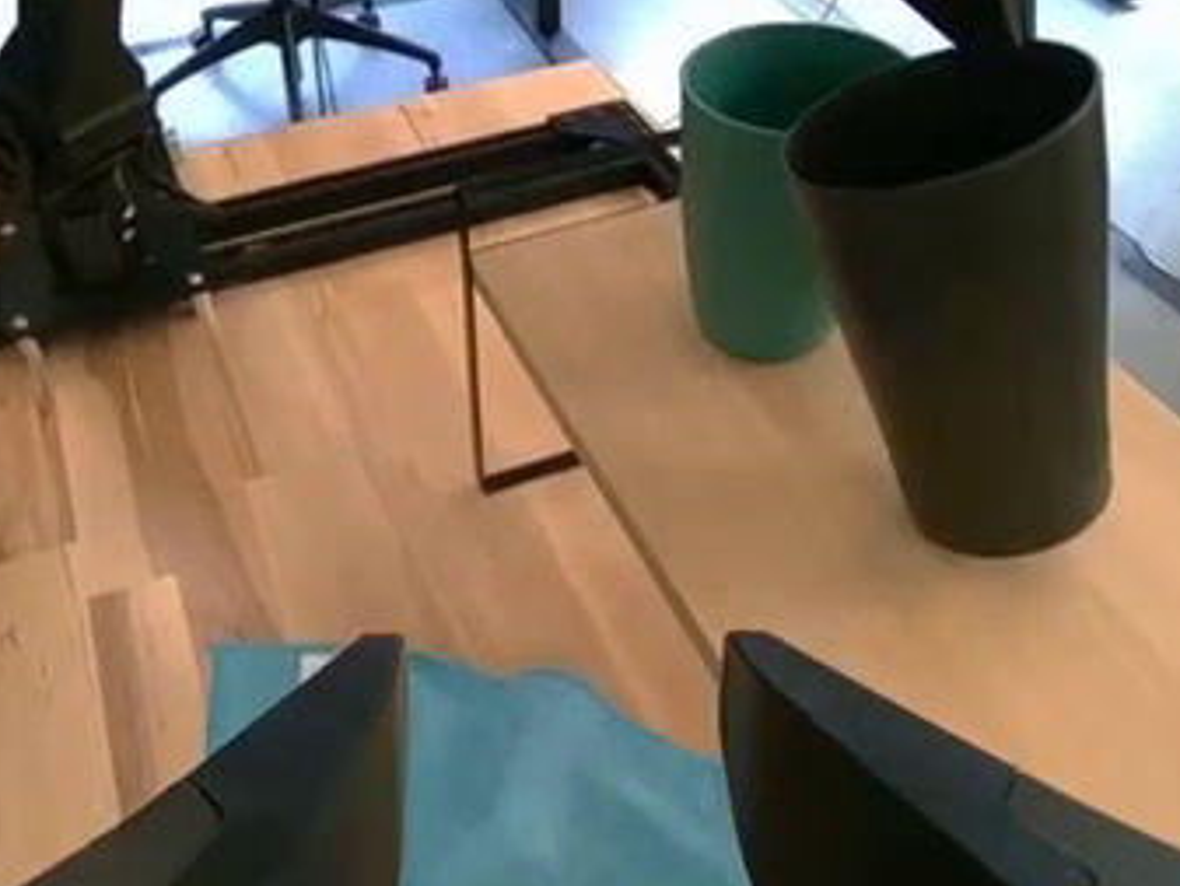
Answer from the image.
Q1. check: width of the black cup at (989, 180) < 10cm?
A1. yes

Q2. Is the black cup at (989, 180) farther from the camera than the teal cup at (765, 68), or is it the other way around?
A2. The teal cup is further away.

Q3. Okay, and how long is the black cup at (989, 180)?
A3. I'd put the black cup at (989, 180) at 14.6cm.

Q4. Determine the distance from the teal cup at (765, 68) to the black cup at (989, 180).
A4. Estimated: 16.8cm.

